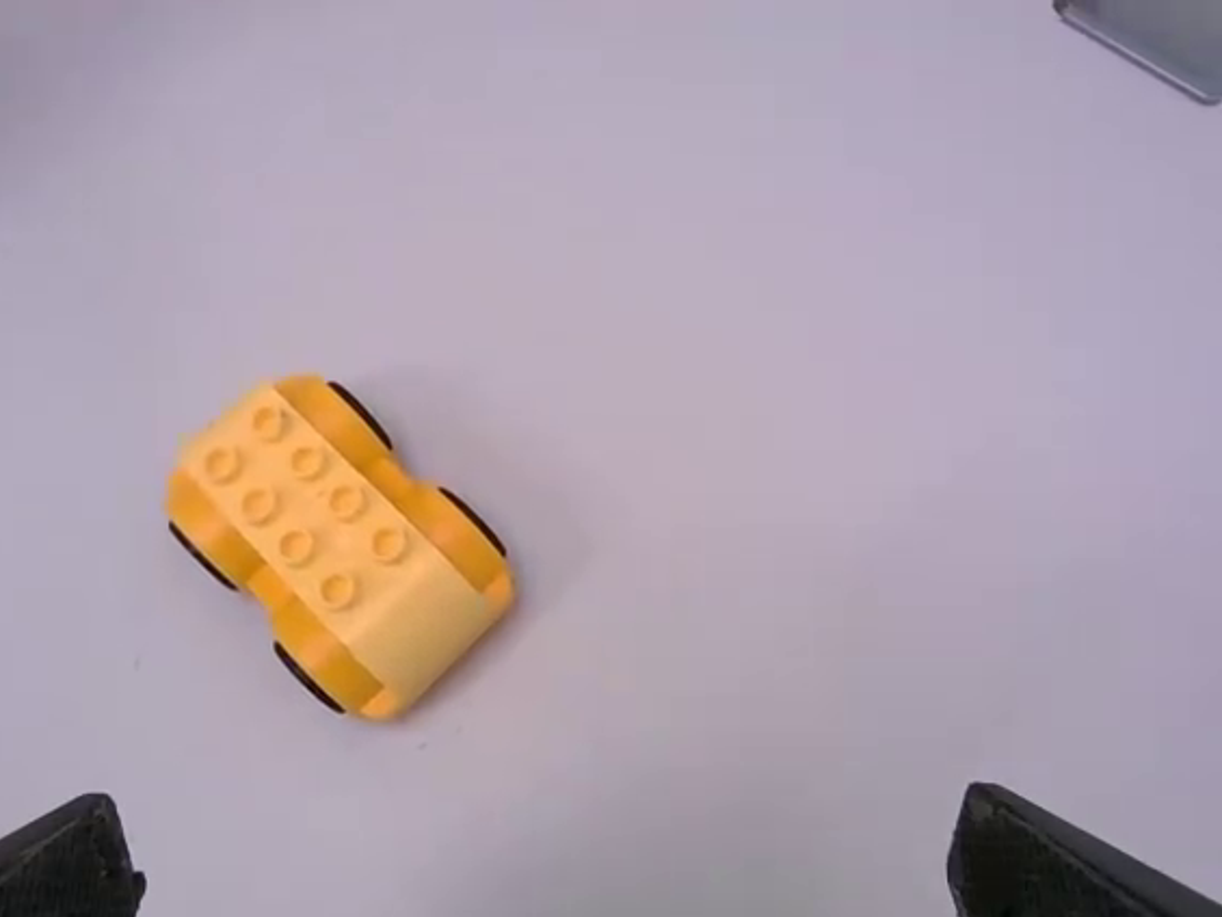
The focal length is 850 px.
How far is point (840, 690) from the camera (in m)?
0.221
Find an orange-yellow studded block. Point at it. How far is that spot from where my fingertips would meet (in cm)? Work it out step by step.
Where the fingertips would meet: pixel (540, 840), depth ~ 9.5 cm
Orange-yellow studded block: pixel (375, 574), depth ~ 20.3 cm
Forward = object depth - fingertip depth = 20.3 - 9.5 = 10.8 cm
Right of the fingertips ~ -3.9 cm
Down from the fingertips ~ -2.4 cm
Straight-line distance = sqrt(forward**2 + right**2 + down**2) = sqrt(10.8**2 + (-3.9)**2 + (-2.4)**2) = 11.7 cm
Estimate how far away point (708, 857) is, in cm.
21.1
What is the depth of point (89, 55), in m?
0.326
